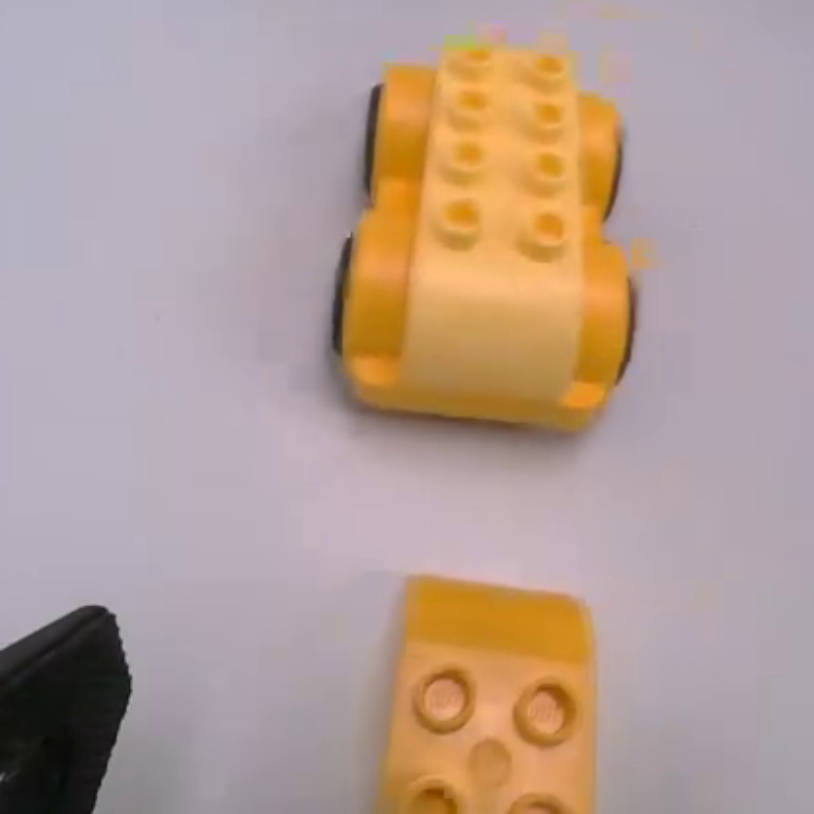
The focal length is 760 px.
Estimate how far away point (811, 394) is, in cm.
18.6
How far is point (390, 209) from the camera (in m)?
0.157
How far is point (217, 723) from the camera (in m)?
0.132
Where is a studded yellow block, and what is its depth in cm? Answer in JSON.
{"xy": [485, 298], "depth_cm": 14.0}
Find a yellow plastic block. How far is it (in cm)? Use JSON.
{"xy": [495, 692], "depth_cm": 11.7}
